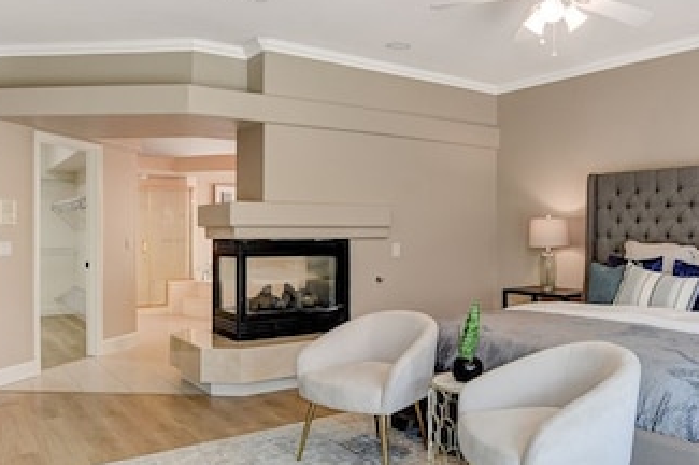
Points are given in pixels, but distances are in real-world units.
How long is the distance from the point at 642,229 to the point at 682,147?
72 cm

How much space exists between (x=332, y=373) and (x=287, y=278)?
2.14 m

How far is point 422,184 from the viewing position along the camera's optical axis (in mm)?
6179

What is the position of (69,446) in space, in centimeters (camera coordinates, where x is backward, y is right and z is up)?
(-418, -162, -128)

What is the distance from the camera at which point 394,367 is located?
3340mm

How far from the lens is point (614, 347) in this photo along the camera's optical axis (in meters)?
2.66

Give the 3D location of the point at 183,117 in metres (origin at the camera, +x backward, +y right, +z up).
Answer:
(-5.42, -1.26, 0.91)

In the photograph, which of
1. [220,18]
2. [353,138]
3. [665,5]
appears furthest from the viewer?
[353,138]

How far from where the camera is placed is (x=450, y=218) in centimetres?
634

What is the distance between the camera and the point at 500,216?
6.59m

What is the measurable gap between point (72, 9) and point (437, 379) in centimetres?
357

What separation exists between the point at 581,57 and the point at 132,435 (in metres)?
4.51

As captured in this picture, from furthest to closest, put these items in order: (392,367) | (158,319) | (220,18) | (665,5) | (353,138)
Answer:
(158,319)
(353,138)
(220,18)
(665,5)
(392,367)

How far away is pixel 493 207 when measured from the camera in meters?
6.60

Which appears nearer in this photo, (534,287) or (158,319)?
(534,287)

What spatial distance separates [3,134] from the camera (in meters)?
5.85

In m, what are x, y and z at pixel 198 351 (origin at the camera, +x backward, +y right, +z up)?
(-5.17, -1.10, -0.91)

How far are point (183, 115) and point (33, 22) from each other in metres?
1.16

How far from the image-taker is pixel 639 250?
15.5ft

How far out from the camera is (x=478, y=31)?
190 inches

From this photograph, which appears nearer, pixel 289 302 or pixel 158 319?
pixel 289 302

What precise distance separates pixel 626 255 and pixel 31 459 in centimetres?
417

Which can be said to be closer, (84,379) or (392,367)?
(392,367)
